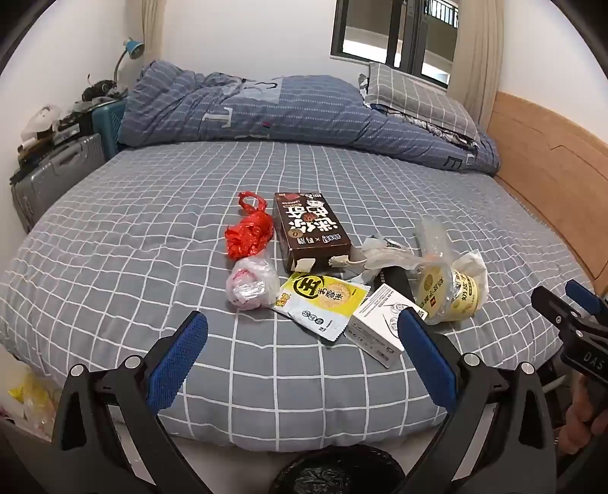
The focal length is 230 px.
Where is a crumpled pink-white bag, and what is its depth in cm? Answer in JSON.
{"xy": [251, 285], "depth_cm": 25.3}
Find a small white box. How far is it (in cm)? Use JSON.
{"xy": [380, 327], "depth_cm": 22.6}
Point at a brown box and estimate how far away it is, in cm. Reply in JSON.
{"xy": [312, 232], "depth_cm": 33.9}
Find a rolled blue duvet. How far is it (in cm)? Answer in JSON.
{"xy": [266, 110], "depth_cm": 79.2}
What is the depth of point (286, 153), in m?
0.80
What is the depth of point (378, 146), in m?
0.90
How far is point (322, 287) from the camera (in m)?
0.30
